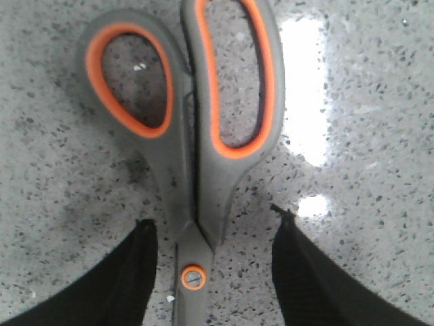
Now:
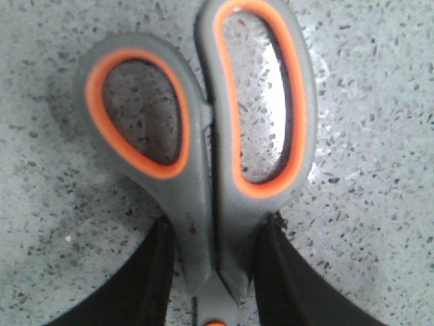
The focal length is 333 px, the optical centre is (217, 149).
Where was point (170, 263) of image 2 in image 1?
on the gripper
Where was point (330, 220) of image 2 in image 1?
[289, 177]
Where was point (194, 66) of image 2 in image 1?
[178, 40]
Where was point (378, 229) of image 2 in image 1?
[331, 187]
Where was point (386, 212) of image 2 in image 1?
[338, 174]
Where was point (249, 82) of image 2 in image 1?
[224, 55]
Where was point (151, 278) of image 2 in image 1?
on the gripper
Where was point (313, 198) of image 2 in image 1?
[275, 158]
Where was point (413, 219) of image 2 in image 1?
[362, 181]
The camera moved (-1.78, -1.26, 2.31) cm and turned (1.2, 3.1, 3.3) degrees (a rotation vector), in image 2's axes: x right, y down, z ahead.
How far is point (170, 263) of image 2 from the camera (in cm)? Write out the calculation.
Same point in image 1: it moves with the camera, so can't triangulate
Estimated depth ≈ 9.6 cm
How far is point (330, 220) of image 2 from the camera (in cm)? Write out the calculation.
Same point in image 1: (289, 177)
Lens distortion: small
With the camera's turn undone = (289, 177) rotated by (-1.2, -3.1, -3.3) degrees = (272, 180)
Disparity in x = 272 − 330 = -58 px
Pixels from centre = 272 − 217 = 55 px
Depth = (focal length × move right − pixels from centre × move ahead) ÷ disparity = (333 × (-1.78) − 55 × 2.31) ÷ (-58) = (-592.74 − 127.05) ÷ (-58) = -719.79 ÷ (-58) = 12.4 cm
